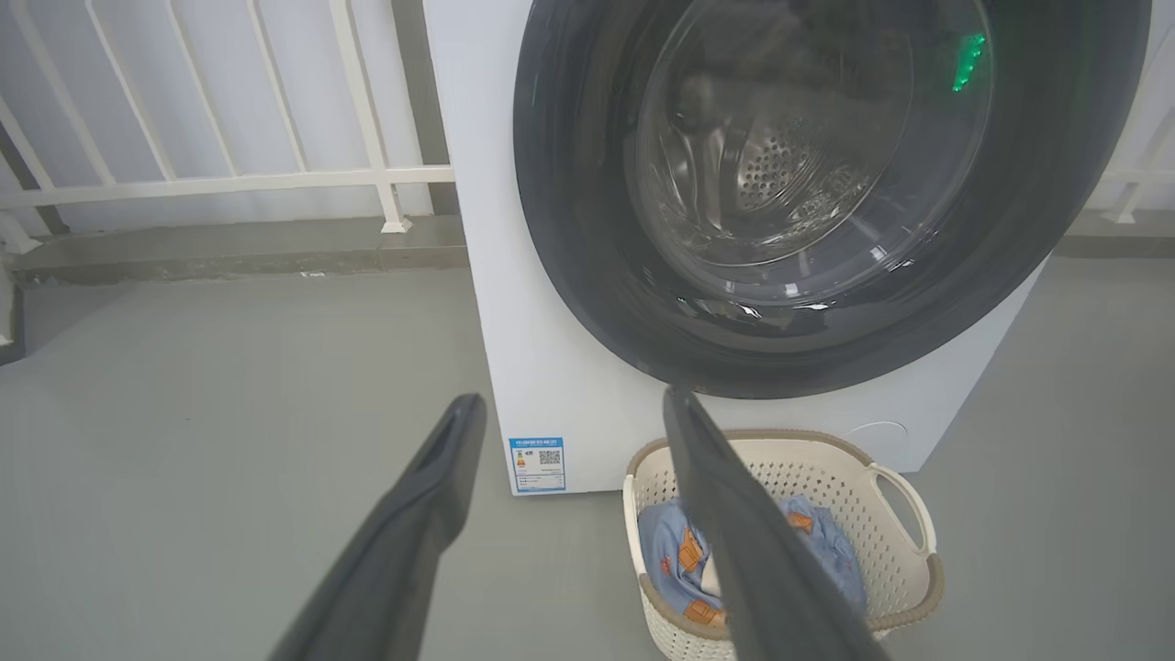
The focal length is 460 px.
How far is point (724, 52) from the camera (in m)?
0.360
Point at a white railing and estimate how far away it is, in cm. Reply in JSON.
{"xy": [377, 175], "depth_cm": 99.3}
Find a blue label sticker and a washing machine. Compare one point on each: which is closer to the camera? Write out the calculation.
Blue label sticker: pixel (536, 453), depth ≈ 54.0 cm
Washing machine: pixel (777, 180), depth ≈ 43.1 cm
Comparison: 43.1 < 54.0
Closer to the camera: washing machine
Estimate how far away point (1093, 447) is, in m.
0.671
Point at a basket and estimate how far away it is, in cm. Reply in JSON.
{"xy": [801, 462], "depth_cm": 54.4}
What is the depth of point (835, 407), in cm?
53.6
